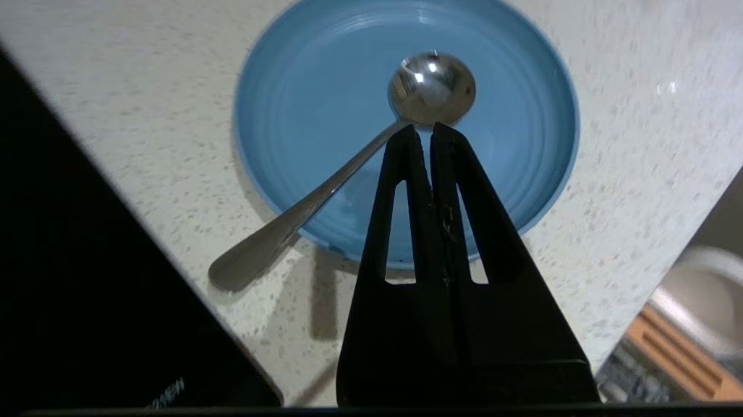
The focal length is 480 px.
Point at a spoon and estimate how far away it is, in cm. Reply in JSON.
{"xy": [432, 89], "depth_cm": 28.8}
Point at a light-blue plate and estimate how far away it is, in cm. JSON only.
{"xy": [330, 50], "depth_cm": 30.4}
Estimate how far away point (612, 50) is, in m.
0.32
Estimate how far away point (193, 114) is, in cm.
28.9
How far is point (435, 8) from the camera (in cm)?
31.5
